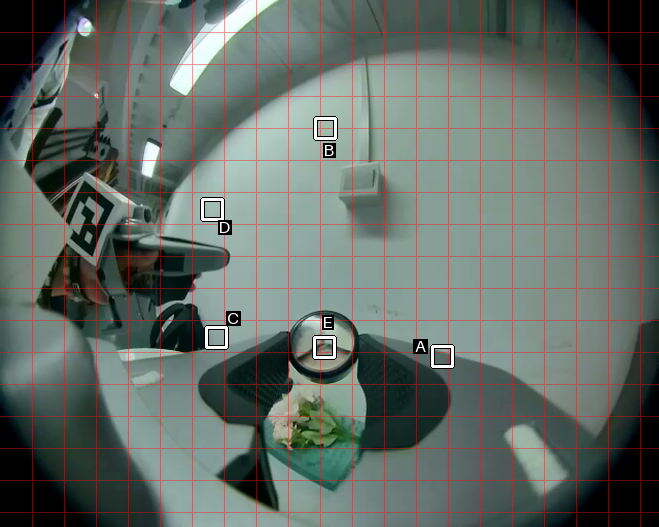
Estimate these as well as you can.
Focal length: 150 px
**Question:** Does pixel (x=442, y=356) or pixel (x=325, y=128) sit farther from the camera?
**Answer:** Pixel (x=325, y=128)

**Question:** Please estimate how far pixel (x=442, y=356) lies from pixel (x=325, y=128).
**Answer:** 619 mm

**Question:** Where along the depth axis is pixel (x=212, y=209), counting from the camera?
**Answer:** 764 mm

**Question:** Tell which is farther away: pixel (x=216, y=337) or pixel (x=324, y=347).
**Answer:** Pixel (x=216, y=337)

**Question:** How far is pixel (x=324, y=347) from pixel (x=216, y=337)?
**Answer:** 755 mm

